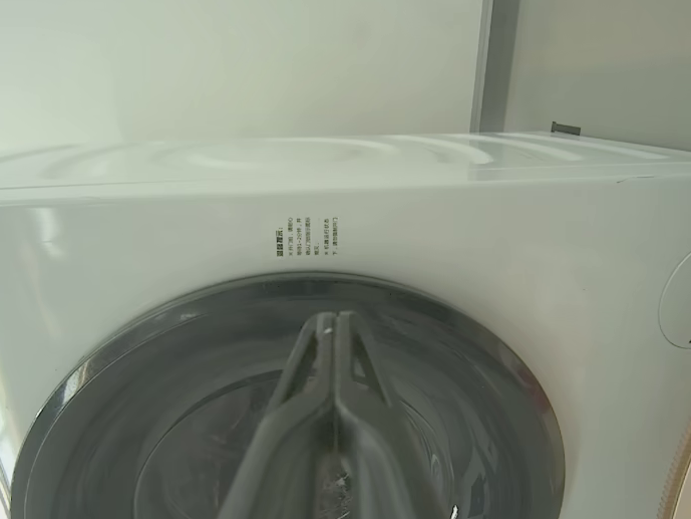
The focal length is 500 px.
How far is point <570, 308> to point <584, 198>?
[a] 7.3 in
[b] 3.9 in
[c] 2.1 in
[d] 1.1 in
[b]
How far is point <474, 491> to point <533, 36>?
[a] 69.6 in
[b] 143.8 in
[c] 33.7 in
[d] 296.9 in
[c]
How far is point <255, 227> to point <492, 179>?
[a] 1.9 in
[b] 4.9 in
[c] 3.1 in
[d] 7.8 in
[d]
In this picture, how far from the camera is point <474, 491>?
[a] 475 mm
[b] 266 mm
[a]
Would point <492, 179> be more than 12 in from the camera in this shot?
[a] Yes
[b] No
[a]
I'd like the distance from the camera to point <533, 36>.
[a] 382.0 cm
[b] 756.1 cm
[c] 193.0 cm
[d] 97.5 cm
[d]
